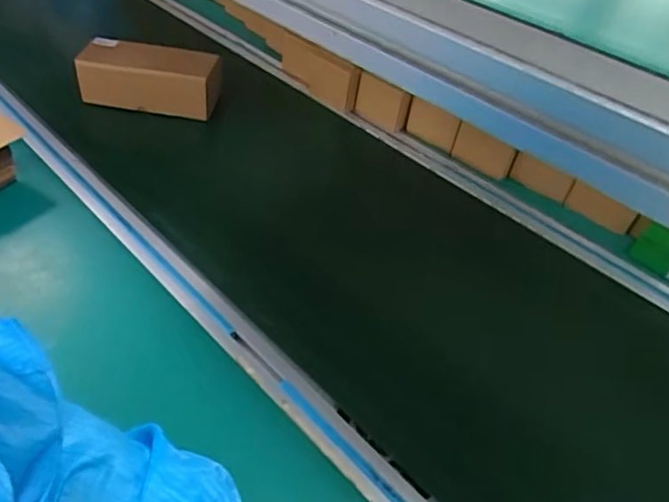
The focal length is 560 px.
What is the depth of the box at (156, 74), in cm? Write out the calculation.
Opposite edges: (73, 64), (220, 86)
Actual size ≈ 25.0 cm
Apparent size = √((220 − 73)² + (86 − 64)²) = 149 px
Depth = focal length × actual size ÷ apparent size = 560 × 25.0 ÷ 149 = 94.0 cm
